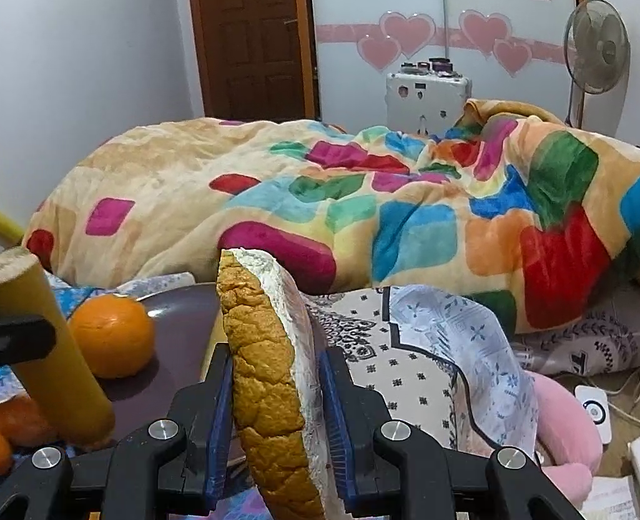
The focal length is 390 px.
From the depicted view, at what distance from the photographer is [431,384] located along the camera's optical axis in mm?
250

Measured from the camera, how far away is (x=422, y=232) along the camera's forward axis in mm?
525

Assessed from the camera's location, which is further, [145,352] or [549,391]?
[549,391]

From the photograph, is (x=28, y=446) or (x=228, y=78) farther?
(x=228, y=78)

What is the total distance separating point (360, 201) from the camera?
58.6 centimetres

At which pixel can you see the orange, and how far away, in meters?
(111, 328), 0.226 meters

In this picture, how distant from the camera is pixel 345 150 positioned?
0.944 m

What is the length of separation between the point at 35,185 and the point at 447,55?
2.036 meters

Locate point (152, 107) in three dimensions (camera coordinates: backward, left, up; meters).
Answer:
(-2.144, 1.039, 0.980)

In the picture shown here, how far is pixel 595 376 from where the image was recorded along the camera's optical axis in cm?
45.5

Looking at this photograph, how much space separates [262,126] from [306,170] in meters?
0.297

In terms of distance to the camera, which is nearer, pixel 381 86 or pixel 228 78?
pixel 381 86

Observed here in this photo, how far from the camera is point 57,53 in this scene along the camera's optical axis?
1.278 m

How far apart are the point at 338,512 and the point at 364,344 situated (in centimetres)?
18.5

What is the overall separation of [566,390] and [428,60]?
1614 millimetres

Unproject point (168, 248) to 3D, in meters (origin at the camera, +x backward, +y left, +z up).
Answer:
(-0.536, 0.221, 0.017)

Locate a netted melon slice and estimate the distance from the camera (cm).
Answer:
(273,393), 9.7 cm

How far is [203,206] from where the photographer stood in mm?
590

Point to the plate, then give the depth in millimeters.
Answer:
[173, 313], 311 millimeters

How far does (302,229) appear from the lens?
0.523 meters
